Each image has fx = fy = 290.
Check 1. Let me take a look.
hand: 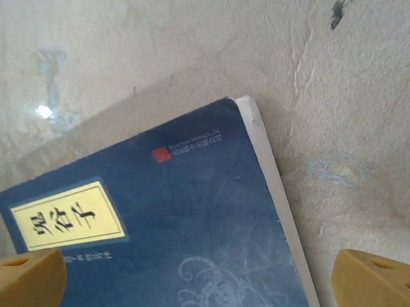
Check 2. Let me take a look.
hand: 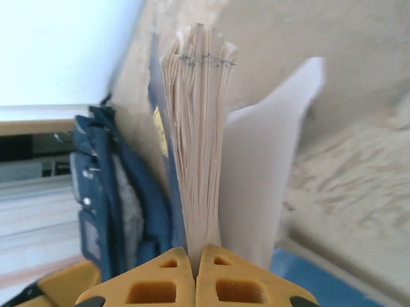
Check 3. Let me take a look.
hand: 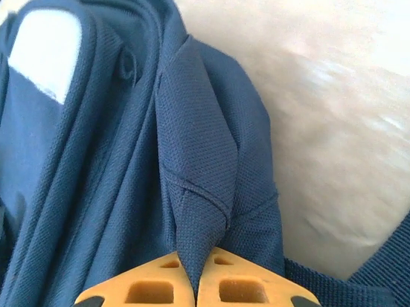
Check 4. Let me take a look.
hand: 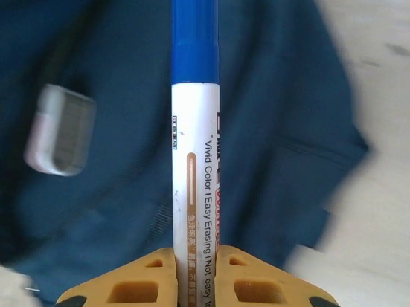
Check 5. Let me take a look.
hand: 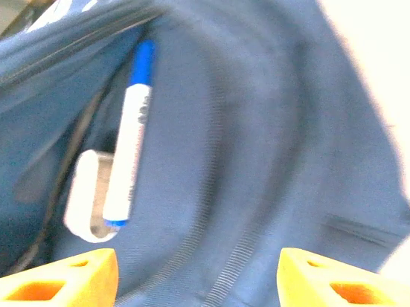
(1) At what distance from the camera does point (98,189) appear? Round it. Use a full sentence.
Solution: From the lens, point (98,189) is about 0.21 metres away.
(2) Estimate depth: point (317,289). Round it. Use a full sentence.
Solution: From the viewpoint of this photo, point (317,289) is 0.06 metres away.
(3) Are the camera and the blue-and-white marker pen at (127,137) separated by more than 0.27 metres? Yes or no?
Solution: No
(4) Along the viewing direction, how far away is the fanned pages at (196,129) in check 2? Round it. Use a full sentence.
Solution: The distance from the camera to the fanned pages at (196,129) in check 2 is 0.09 metres.
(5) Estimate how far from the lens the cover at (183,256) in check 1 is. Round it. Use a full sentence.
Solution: The cover at (183,256) in check 1 has a depth from the camera of 0.12 metres.
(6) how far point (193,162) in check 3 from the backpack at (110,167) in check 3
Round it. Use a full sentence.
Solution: The 3D distance between point (193,162) in check 3 and the backpack at (110,167) in check 3 comes to 0.05 metres.
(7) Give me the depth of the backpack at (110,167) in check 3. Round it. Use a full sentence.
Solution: The distance from the camera to the backpack at (110,167) in check 3 is 0.12 metres.
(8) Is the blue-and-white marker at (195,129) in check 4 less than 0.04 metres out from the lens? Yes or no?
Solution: No
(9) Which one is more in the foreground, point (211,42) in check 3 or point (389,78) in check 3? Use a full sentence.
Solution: Between point (211,42) in check 3 and point (389,78) in check 3, the one more in the foreground is point (389,78) in check 3.
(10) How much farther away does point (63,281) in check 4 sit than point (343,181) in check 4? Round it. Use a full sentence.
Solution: Along the depth axis, point (63,281) in check 4 lies beyond point (343,181) in check 4 by 0.05 metres.
